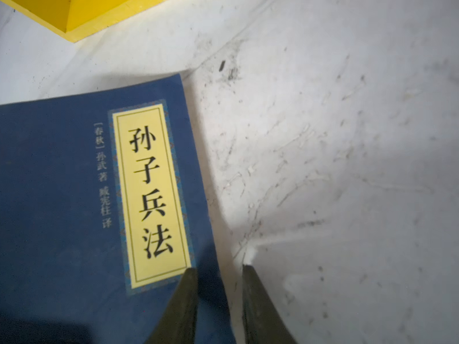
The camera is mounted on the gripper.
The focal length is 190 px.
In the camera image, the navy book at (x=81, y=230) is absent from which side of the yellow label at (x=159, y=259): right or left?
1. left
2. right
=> 2. right
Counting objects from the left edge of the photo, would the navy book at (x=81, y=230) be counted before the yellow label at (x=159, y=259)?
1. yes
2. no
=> 1. yes
